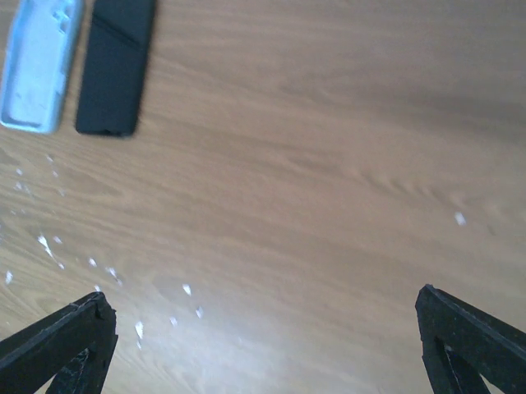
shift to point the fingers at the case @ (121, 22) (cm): left: 14.2, up: 8.9
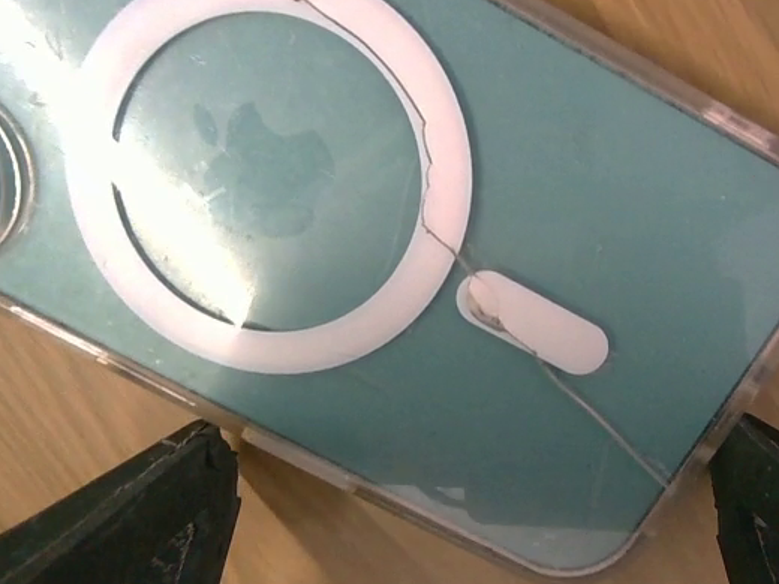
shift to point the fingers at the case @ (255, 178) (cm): left: 3.3, up: 4.3
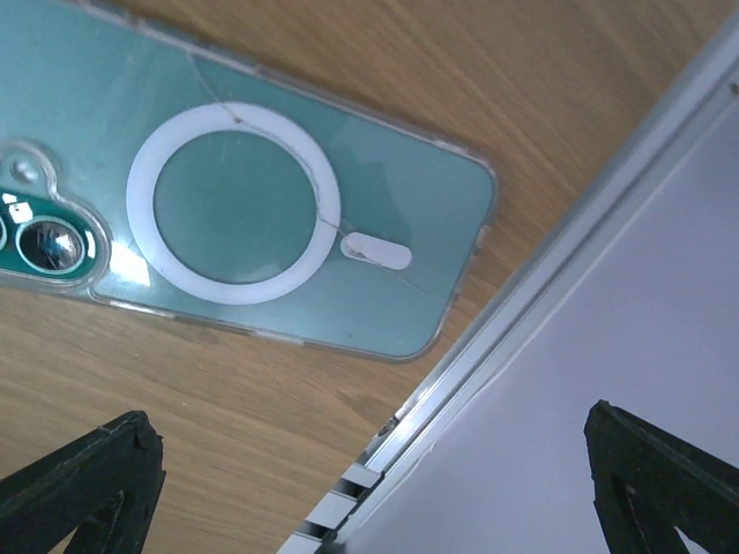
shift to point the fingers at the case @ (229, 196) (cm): left: 4.0, up: 3.7
